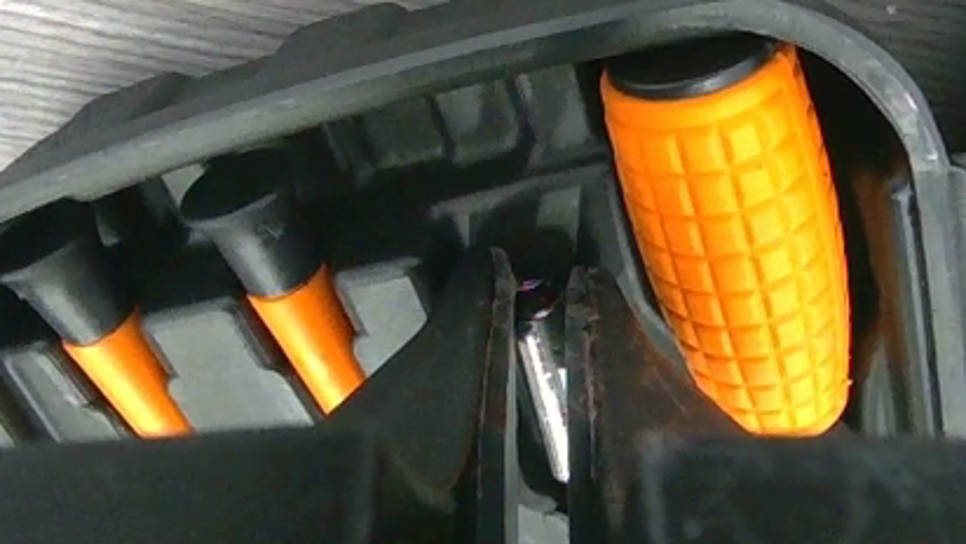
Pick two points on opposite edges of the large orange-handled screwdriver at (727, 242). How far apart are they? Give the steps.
Real span: about 2.4 cm
Endpoints: (644, 263), (838, 215)
Apparent span = sqrt((838 - 644)^2 + (263 - 215)^2) = 200 px
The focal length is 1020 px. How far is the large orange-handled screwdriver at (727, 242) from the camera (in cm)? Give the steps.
Distance = focal length * real span / apparent span = 1020 * 2.4 / 200 = 12.2 cm
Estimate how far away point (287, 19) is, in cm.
14.4
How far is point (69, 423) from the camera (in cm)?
14.8
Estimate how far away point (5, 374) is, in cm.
14.3
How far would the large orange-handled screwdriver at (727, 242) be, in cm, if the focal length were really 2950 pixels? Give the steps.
Distance = focal length * real span / apparent span = 2950 * 2.4 / 200 = 35.4 cm
